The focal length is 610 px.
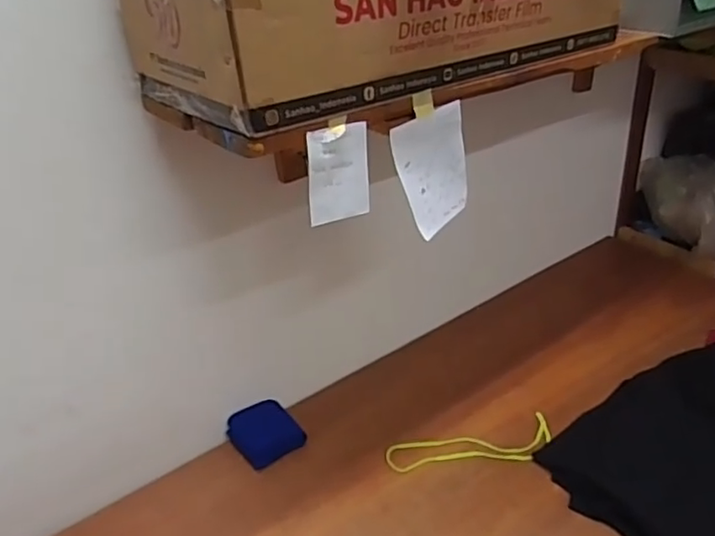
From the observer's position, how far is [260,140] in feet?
2.03

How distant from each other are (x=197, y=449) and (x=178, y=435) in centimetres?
4.4

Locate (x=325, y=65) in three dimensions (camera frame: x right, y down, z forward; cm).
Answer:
(-3.2, -20.6, 62.6)

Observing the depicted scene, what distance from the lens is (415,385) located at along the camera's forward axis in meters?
1.27

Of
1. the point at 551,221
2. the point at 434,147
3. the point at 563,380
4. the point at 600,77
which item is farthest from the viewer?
the point at 551,221

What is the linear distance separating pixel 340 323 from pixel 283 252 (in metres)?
0.20

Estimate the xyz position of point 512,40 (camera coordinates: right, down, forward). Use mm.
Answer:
(199, -292, 775)

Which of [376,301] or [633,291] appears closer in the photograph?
[376,301]

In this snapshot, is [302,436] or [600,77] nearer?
[302,436]

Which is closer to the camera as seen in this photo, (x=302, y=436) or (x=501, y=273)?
(x=302, y=436)

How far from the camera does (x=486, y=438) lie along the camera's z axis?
1125mm

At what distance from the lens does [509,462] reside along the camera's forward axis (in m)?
1.07

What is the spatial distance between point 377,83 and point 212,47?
17.8 cm

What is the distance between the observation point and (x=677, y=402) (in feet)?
3.61

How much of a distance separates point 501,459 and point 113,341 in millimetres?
701

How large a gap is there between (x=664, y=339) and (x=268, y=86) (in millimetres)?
1124

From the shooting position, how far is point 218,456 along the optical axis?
1.14 metres

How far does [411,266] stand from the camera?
4.522 ft

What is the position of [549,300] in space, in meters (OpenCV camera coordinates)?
(0.499, 0.084, 1.554)

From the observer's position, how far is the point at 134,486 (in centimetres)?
109.3

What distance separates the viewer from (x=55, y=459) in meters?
1.02

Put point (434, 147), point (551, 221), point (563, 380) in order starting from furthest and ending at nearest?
point (551, 221) → point (563, 380) → point (434, 147)

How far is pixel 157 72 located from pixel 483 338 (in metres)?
0.95
